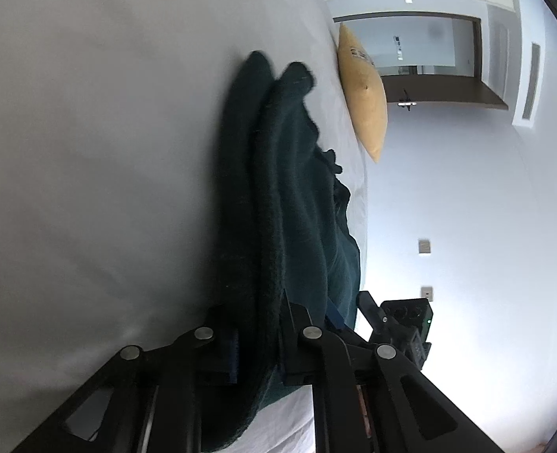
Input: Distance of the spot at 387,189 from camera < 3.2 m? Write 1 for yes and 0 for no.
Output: 1
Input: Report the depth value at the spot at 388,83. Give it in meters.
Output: Approximately 2.178 m.
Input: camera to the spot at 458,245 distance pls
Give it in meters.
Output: That's 1.546 m.
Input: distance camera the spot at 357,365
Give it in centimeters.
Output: About 6.4 cm from the camera.
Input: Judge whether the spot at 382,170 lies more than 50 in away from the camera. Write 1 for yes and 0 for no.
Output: 1
